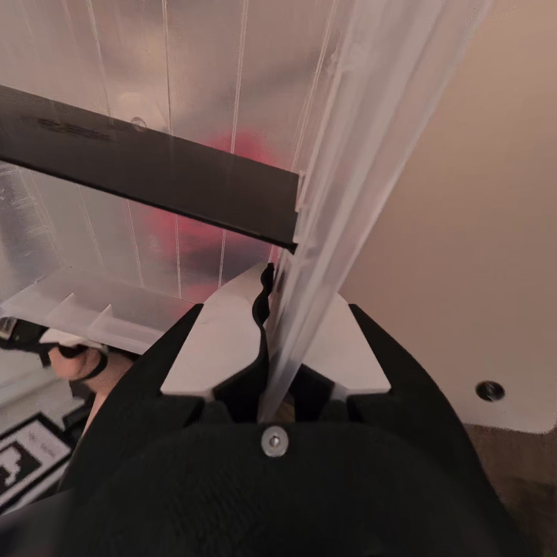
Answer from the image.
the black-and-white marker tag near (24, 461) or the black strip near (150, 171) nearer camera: the black strip
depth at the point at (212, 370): 0.069 m
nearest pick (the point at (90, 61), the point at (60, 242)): the point at (90, 61)
